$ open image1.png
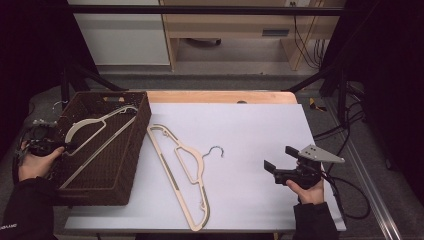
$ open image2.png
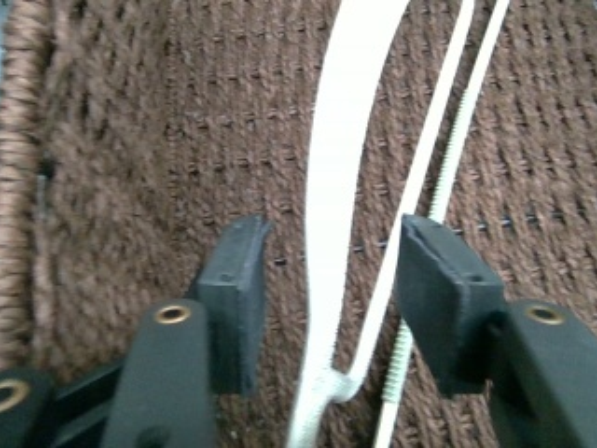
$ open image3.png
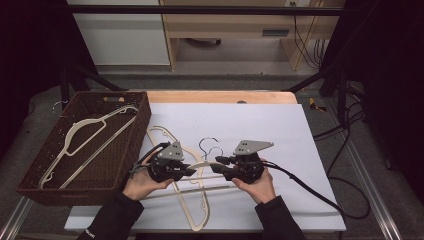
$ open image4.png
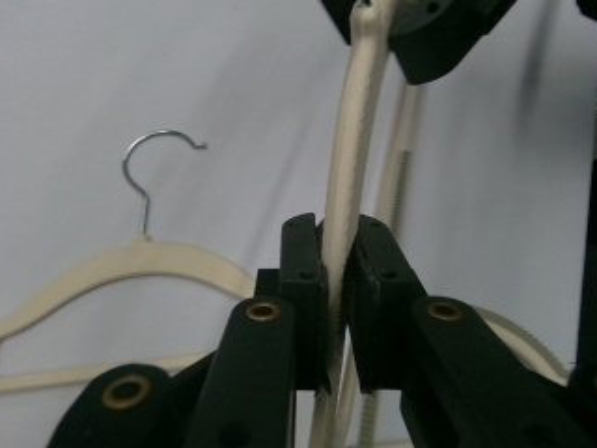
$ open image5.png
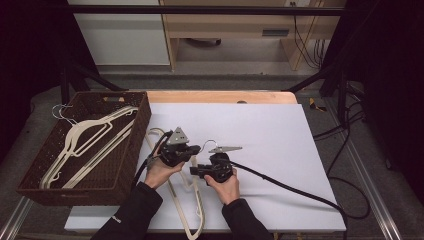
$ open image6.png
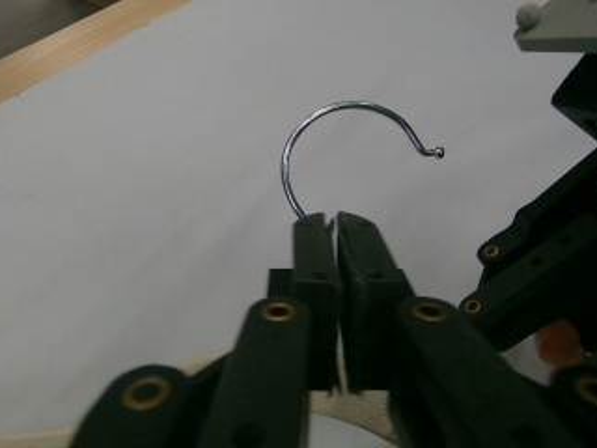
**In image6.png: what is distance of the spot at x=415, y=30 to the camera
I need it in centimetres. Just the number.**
34.6

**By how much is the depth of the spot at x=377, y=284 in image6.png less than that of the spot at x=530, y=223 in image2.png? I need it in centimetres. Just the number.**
11.8

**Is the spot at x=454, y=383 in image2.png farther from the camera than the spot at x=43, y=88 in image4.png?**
No

